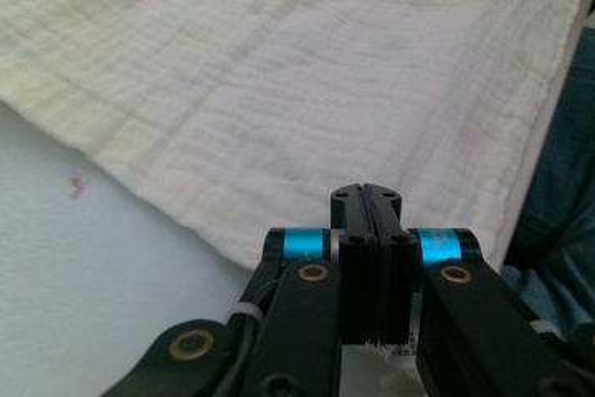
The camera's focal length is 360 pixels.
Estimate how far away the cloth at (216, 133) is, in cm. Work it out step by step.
Physical size ≈ 20.7 cm
Endpoints: (48, 133), (529, 133)
Size in pixels = 529 - 48 = 481 px
Distance from the camera = focal length · physical size / size in pixels = 360 · 20.7 / 481 = 15.5 cm
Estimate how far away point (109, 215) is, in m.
0.130
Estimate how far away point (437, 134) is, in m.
0.154
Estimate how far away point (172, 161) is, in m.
0.143
